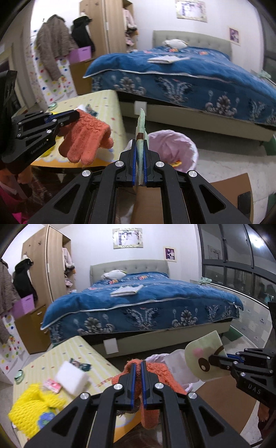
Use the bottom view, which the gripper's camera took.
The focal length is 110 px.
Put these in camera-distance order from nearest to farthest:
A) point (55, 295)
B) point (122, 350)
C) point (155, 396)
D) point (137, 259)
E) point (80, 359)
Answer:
point (155, 396) → point (80, 359) → point (122, 350) → point (55, 295) → point (137, 259)

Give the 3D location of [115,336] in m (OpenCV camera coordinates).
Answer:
(-0.143, 0.006, 0.671)

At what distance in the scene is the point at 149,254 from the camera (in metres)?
2.113

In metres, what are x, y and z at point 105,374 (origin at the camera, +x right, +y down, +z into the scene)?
(-0.093, 0.108, 0.281)

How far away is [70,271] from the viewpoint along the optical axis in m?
1.709

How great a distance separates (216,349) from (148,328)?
0.535 metres

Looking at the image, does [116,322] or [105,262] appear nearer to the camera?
[116,322]

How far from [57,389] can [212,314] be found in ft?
3.420

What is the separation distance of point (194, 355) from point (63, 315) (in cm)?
62.0

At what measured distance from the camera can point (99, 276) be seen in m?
2.017

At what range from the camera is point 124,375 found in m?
0.093

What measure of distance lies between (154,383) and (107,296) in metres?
0.563

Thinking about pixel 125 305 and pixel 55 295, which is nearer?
pixel 125 305

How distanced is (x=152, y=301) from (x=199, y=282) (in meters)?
2.112

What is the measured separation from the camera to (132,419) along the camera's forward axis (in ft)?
0.550

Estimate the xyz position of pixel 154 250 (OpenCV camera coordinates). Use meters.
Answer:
(0.420, -2.202, 2.064)

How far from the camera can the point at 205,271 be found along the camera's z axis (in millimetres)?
1749

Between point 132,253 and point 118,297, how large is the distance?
2.339m

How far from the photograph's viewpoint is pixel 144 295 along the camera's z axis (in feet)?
1.833

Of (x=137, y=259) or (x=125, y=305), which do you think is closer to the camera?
(x=125, y=305)

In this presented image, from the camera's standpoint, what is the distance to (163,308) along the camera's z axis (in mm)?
608

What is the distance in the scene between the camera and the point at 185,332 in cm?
79.0

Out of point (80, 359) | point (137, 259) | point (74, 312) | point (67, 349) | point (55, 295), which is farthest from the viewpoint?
point (137, 259)
